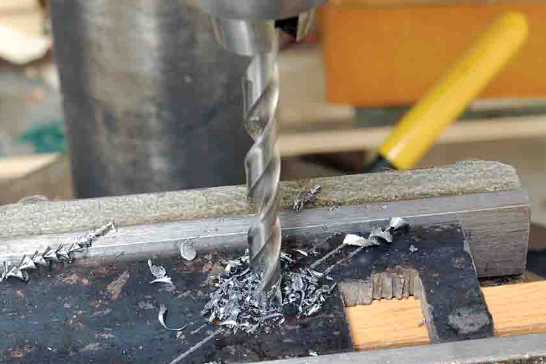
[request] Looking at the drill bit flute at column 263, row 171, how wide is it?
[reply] 7 millimetres.
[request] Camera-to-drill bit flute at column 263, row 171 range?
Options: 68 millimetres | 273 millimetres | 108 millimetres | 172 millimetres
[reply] 273 millimetres
